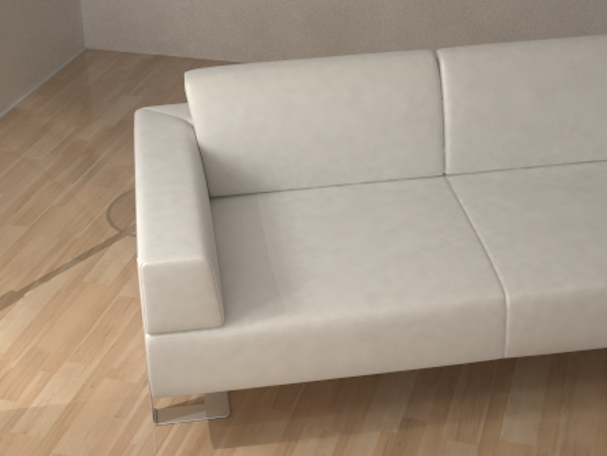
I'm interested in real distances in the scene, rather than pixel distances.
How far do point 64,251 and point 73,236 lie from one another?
0.31 feet

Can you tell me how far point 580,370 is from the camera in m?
3.36

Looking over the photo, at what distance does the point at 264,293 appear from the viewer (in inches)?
119

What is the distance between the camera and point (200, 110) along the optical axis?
3340mm

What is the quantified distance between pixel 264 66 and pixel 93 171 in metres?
1.29

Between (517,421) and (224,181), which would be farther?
(224,181)

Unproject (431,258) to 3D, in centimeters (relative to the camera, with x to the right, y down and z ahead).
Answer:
(33, 7, 312)

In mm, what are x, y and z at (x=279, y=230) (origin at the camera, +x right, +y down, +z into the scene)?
(-64, 4, 3255)

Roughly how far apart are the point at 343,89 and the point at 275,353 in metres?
0.82

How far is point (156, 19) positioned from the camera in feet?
17.6

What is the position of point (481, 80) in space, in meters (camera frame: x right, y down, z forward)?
(0.51, -0.42, 3.42)

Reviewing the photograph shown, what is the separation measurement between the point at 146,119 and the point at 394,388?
103 centimetres

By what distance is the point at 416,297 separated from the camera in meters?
2.99

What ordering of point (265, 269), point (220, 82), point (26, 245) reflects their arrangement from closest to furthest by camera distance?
point (265, 269), point (220, 82), point (26, 245)

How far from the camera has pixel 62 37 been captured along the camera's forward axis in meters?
5.30

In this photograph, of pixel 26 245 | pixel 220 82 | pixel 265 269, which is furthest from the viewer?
pixel 26 245

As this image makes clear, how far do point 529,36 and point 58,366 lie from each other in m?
2.46

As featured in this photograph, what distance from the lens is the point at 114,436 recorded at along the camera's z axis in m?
3.18

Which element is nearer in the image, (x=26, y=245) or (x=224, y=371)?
(x=224, y=371)

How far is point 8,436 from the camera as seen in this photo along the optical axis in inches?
126

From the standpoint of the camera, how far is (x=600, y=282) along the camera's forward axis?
304 cm

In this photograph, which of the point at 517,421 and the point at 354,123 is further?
the point at 354,123

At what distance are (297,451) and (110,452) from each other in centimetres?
47
